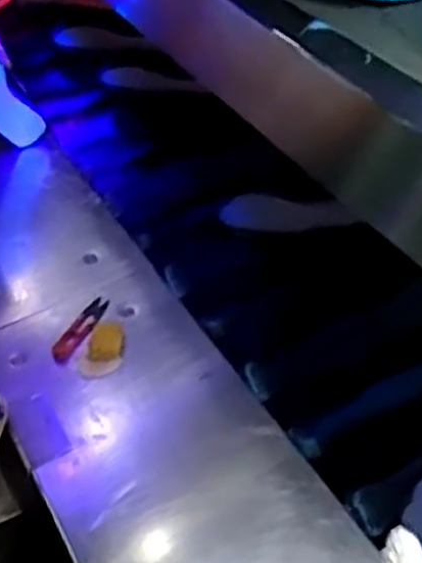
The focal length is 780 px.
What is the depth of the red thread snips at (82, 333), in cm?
91.5
